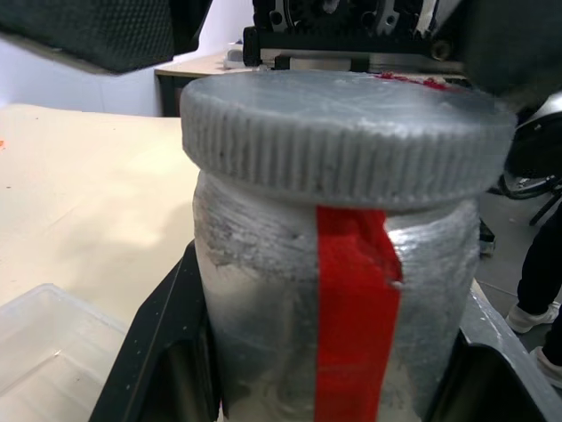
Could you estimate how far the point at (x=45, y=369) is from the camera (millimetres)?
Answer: 206
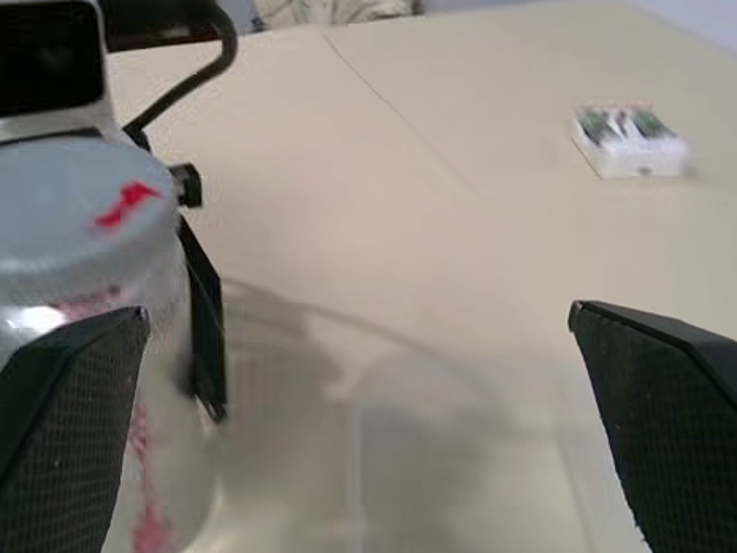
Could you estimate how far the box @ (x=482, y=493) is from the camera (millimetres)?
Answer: 274
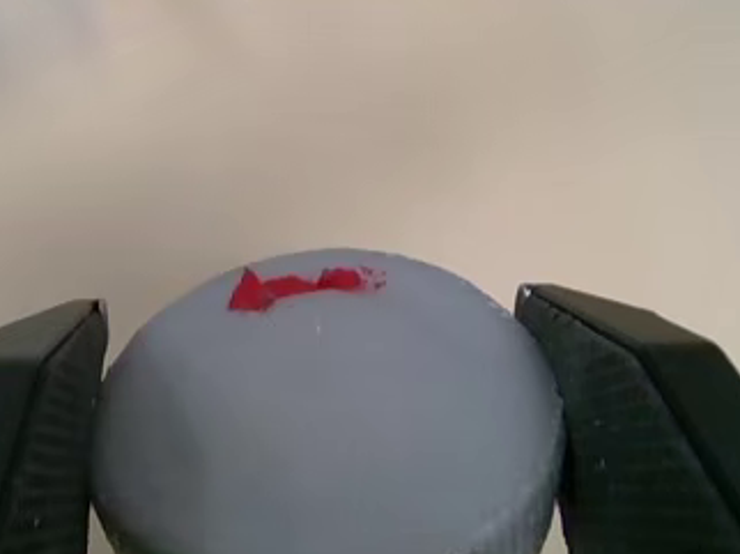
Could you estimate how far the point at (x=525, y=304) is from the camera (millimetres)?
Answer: 100
